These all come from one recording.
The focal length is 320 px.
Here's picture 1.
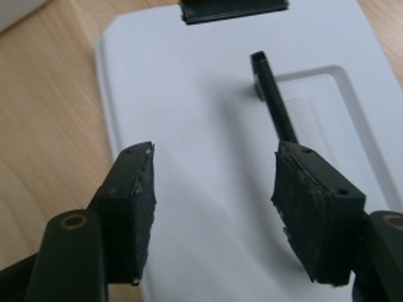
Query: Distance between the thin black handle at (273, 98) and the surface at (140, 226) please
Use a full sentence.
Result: The real-world distance between the thin black handle at (273, 98) and the surface at (140, 226) is approximately 3.5 in.
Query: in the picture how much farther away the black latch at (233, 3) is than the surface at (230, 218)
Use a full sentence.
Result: Behind the surface at (230, 218), at a greater camera distance, sits the black latch at (233, 3), by 1.4 in.
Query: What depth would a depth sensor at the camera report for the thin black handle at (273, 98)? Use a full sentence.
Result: The distance between the lens and the thin black handle at (273, 98) is 5.5 in.
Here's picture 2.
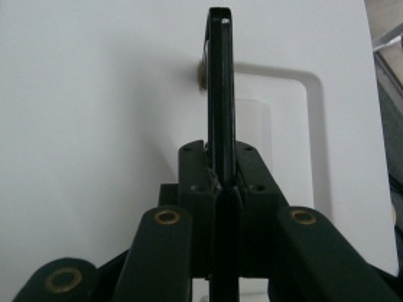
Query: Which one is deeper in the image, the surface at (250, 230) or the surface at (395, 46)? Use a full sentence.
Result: When the surface at (395, 46) and the surface at (250, 230) are compared by camera distance, the farther is the surface at (395, 46).
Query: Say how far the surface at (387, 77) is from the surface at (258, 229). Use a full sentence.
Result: distance from the surface at (387, 77) to the surface at (258, 229) is roughly 73.1 in
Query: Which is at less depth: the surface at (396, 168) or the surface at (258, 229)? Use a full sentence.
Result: Between the surface at (396, 168) and the surface at (258, 229), the lens is nearest to the surface at (258, 229).
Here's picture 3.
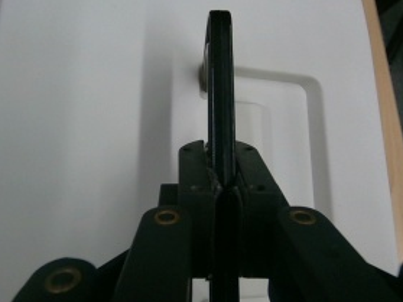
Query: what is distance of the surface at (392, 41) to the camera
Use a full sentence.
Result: The distance from the camera to the surface at (392, 41) is 52.0 in.
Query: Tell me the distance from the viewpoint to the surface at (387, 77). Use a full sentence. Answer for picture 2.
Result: The scene depth at the surface at (387, 77) is 64.2 in.
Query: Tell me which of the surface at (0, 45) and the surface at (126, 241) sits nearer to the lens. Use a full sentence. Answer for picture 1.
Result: Depth-wise, of the surface at (0, 45) and the surface at (126, 241), the nearer is the surface at (126, 241).
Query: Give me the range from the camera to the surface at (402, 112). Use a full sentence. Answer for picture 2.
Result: Judging by eye, the surface at (402, 112) is 62.9 in from the camera.
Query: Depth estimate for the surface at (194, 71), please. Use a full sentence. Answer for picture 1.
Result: Seen from the camera, the surface at (194, 71) lies at a depth of 7.0 in.
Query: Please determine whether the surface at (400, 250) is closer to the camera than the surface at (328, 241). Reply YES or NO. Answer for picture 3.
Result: NO
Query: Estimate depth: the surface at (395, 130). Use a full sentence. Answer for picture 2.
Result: The photo places the surface at (395, 130) at a depth of 60.5 in.
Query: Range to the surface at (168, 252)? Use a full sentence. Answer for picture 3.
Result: From where the picture was taken, the surface at (168, 252) is about 2.4 in away.
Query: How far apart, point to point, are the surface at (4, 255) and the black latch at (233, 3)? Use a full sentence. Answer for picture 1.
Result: The black latch at (233, 3) lies at a distance from the surface at (4, 255) of about 7.7 in.
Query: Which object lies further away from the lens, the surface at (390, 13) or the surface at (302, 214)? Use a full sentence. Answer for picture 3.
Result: Between the surface at (302, 214) and the surface at (390, 13), the one that lies farther from the camera is the surface at (390, 13).
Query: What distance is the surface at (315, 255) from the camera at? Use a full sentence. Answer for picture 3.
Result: The camera sees the surface at (315, 255) at a depth of 2.4 in.
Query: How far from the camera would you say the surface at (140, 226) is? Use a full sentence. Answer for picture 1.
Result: Seen from the camera, the surface at (140, 226) lies at a depth of 3.1 in.
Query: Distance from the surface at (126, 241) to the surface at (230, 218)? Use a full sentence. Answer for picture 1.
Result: The surface at (230, 218) and the surface at (126, 241) are 3.7 in apart.
